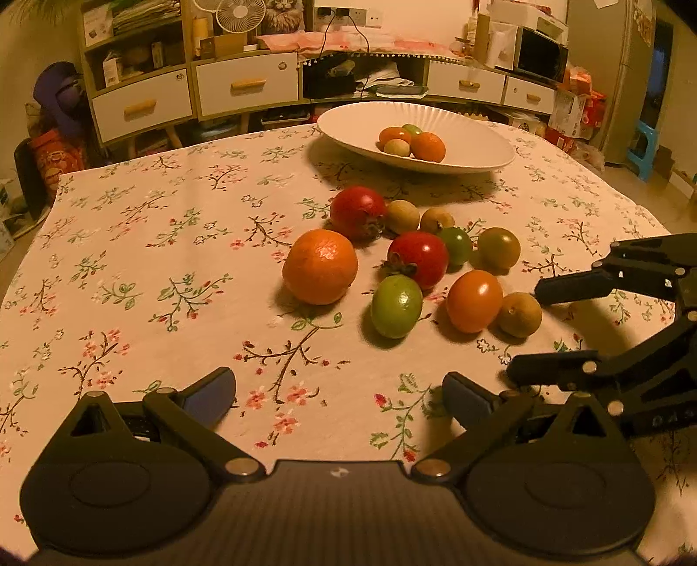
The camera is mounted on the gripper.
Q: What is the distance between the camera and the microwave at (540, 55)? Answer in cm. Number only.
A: 105.9
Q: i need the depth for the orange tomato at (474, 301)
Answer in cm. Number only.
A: 16.2
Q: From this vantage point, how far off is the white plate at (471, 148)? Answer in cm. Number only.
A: 32.4
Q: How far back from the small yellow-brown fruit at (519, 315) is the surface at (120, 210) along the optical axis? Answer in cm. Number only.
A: 9.8
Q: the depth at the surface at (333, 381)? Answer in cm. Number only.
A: 15.4
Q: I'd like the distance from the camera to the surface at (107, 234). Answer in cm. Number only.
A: 23.3
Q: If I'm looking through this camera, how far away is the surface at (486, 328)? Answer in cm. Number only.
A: 17.7
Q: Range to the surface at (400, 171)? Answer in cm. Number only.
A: 30.3
